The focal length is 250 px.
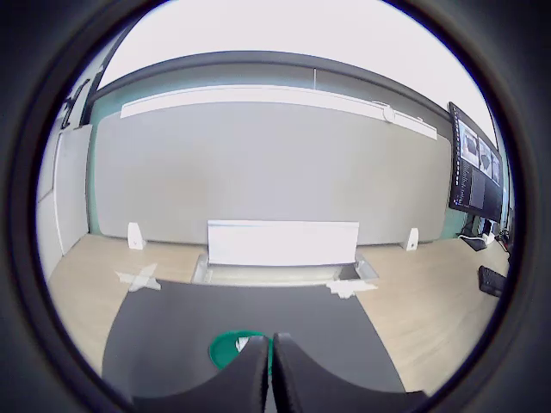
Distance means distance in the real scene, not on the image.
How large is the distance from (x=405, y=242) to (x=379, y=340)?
377 mm

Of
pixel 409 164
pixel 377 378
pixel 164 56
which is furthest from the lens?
pixel 409 164

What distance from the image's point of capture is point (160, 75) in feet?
1.238

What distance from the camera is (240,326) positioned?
0.966 feet

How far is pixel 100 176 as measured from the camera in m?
0.413

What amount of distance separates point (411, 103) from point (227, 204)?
1.699 feet

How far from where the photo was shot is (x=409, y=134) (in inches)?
18.47

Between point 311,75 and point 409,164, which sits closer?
point 311,75

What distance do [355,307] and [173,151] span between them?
0.438 m

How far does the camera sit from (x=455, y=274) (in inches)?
16.12

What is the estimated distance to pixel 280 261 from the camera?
1.660 ft

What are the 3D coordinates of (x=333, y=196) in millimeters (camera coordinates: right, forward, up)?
(114, 497, 35)

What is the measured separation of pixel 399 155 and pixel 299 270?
0.351 m

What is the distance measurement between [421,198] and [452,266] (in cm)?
22.4

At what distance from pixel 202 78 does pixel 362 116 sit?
346mm

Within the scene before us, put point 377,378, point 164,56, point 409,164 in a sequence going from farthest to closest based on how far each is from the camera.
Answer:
point 409,164 > point 164,56 > point 377,378

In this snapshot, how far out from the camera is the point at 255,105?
1.382 ft

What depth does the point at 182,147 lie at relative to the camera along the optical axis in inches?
16.90

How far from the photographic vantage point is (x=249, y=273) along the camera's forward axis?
1.573 ft

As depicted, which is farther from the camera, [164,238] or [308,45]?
[164,238]

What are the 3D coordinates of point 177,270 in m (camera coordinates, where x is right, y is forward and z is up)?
(-0.186, 0.407, -0.107)

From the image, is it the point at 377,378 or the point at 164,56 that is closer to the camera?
the point at 377,378

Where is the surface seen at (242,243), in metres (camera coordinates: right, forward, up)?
(-0.071, 0.488, -0.060)
